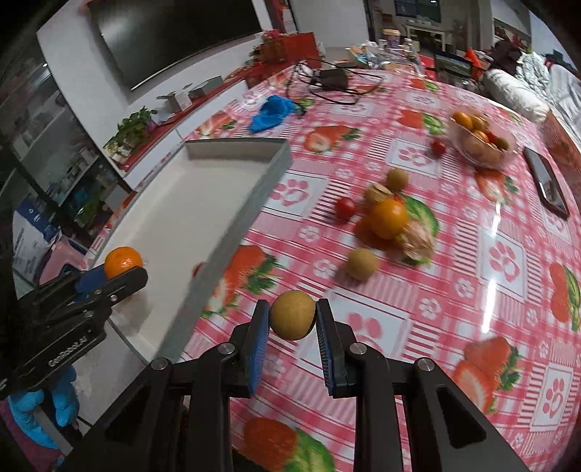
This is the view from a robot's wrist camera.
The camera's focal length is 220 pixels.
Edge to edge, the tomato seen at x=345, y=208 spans 2.1 centimetres.
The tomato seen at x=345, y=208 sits 20.5 centimetres from the camera.
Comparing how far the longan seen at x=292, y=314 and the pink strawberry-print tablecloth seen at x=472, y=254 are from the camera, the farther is the pink strawberry-print tablecloth.
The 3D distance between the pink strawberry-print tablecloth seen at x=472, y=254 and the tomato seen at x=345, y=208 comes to 13.7 centimetres.
